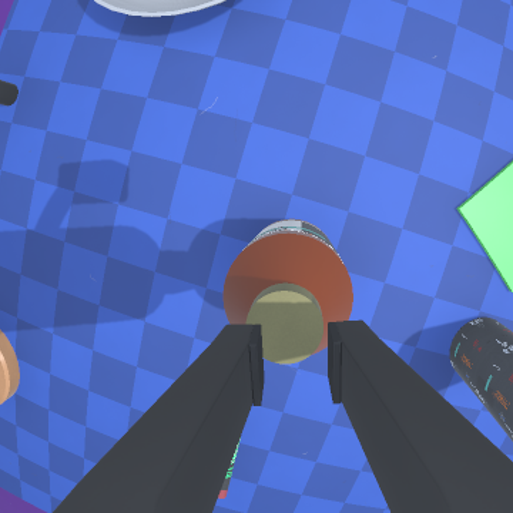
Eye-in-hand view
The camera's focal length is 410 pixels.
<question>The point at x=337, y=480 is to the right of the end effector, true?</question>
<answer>yep</answer>
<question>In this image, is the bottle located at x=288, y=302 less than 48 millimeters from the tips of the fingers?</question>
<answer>yep</answer>
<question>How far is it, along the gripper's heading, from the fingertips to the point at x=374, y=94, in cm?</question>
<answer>16.8 centimeters</answer>
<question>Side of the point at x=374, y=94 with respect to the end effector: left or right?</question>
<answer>right</answer>
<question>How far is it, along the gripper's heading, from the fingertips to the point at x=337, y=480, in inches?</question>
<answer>6.5 inches</answer>
